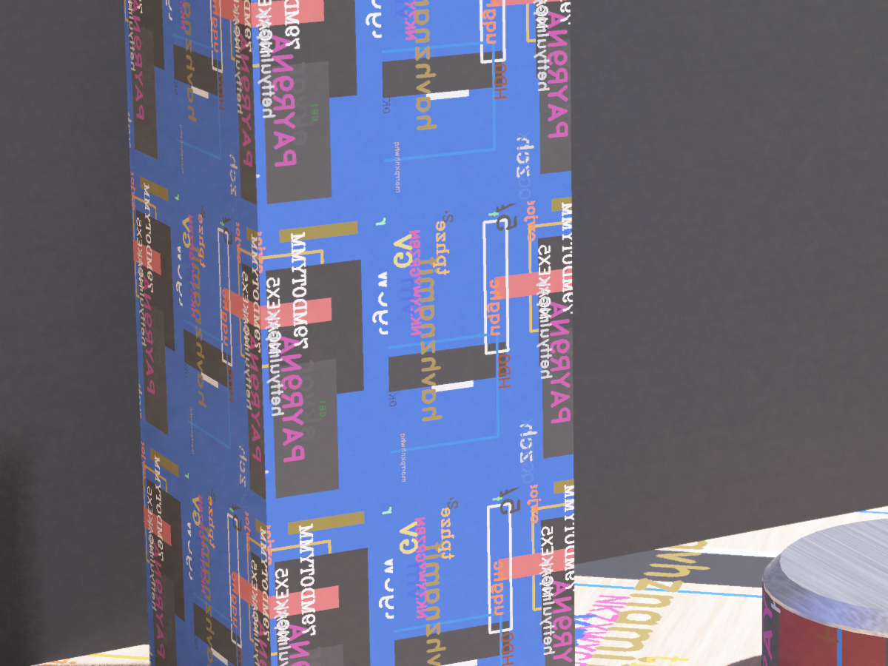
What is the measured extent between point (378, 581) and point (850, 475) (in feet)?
0.83

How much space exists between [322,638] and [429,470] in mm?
44

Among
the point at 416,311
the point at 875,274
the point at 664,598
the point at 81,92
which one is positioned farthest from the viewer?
the point at 875,274

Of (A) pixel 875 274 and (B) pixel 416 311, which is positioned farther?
(A) pixel 875 274

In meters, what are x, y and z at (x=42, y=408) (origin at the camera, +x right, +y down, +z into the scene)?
(-0.100, 0.019, 0.831)

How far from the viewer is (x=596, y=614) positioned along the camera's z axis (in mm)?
876

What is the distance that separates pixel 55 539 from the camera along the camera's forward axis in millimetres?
840

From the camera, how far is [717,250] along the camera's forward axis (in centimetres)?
91.9

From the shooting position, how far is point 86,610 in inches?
33.41

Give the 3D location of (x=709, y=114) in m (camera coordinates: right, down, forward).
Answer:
(0.072, -0.059, 0.909)

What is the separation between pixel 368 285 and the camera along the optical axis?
2.379 feet

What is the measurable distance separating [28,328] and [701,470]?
0.681 feet

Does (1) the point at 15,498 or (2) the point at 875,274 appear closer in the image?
(1) the point at 15,498

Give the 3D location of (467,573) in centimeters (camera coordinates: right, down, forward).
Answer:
(0.5, 5.4, 75.1)

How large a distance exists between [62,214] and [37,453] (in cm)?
6.0

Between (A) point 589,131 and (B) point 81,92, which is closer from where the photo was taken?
(B) point 81,92

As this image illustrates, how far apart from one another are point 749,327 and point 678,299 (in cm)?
2.5

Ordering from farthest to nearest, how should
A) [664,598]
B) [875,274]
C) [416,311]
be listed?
[875,274]
[664,598]
[416,311]

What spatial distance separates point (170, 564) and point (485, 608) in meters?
0.08

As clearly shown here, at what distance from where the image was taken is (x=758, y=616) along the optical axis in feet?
2.86

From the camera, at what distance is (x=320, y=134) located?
2.338 ft

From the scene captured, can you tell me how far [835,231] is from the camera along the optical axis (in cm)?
93.7

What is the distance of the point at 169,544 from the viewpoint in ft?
2.58
